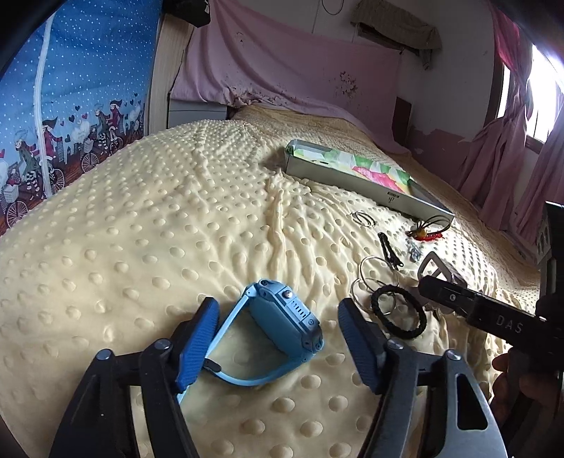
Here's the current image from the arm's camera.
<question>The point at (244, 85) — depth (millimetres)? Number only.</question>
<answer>1141</answer>
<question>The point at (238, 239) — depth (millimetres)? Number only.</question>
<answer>180</answer>
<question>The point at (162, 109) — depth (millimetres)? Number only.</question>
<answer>1068</answer>
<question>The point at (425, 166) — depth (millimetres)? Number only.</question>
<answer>1343</answer>
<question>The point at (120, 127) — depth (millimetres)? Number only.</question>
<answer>650</answer>
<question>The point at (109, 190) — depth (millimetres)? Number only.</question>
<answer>190</answer>
